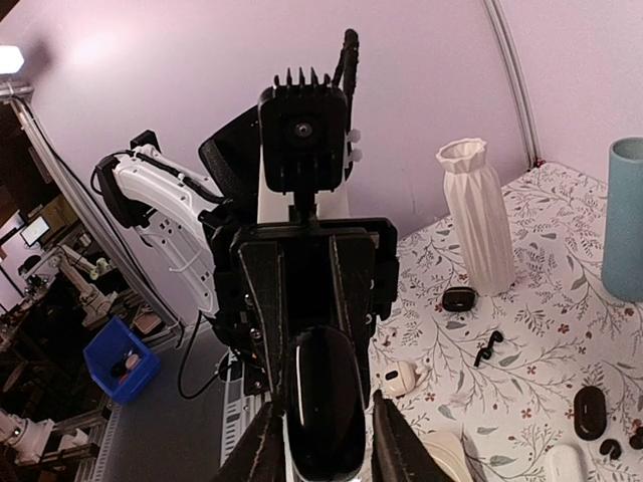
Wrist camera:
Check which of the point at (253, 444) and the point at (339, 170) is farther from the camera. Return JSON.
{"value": "point at (339, 170)"}
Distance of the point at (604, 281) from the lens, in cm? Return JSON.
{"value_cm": 37.7}
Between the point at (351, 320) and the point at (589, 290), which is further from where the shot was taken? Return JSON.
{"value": "point at (589, 290)"}
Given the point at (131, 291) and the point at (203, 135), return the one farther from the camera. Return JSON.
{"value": "point at (131, 291)"}
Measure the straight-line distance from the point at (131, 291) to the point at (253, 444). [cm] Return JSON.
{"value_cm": 141.8}
